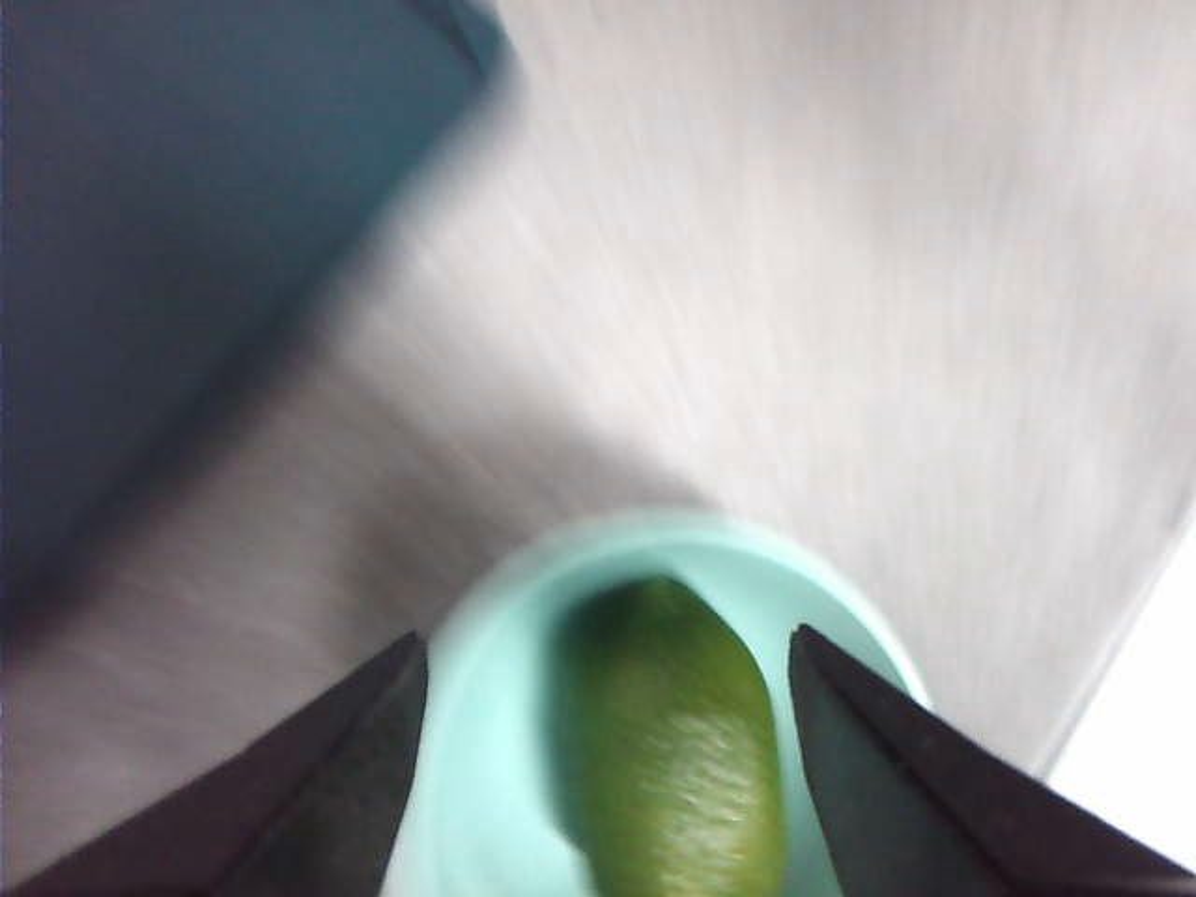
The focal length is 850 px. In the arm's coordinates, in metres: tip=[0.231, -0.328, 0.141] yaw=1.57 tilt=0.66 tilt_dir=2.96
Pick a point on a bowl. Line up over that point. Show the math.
Bowl: pixel (469, 750)
Where the gripper would land: (566, 674)
Offset right in the image ≈ -0.023 m
Offset up in the image ≈ -0.017 m
Image right, in the arm's axes = (cos(yaw), sin(yaw)) = (cos(1.57), sin(1.57)) = (0.001, 1.000)
Image up, in the arm's axes = (-sin(yaw), cos(yaw)) = (-1.000, 0.001)
Move = offset right * image right + offset up * image up = -0.023 * (0.001, 1.000) + (-0.017) * (-1.000, 0.001) = (0.017, -0.023) m
New position = tip + move = (0.231, -0.328) + (0.017, -0.023) = (0.248, -0.351) m
Length of the move = sqrt(0.017^2 + (-0.023)^2) = 0.029 m
Lined up already (within 0.02 m)? 0.029 >= 0.02, so no
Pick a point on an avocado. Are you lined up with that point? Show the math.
Avocado: pixel (673, 750)
Where the gripper would land: (566, 674)
Offset right in the image ≈ 0.022 m
Offset up in the image ≈ -0.017 m
Image right, in the arm's axes = (cos(yaw), sin(yaw)) = (cos(1.57), sin(1.57)) = (0.001, 1.000)
Image up, in the arm's axes = (-sin(yaw), cos(yaw)) = (-1.000, 0.001)
Move = offset right * image right + offset up * image up = 0.022 * (0.001, 1.000) + (-0.017) * (-1.000, 0.001) = (0.017, 0.022) m
New position = tip + move = (0.231, -0.328) + (0.017, 0.022) = (0.248, -0.306) m
Length of the move = sqrt(0.017^2 + 0.022^2) = 0.028 m
Lined up (within 0.02 m)? 0.028 >= 0.02, so no
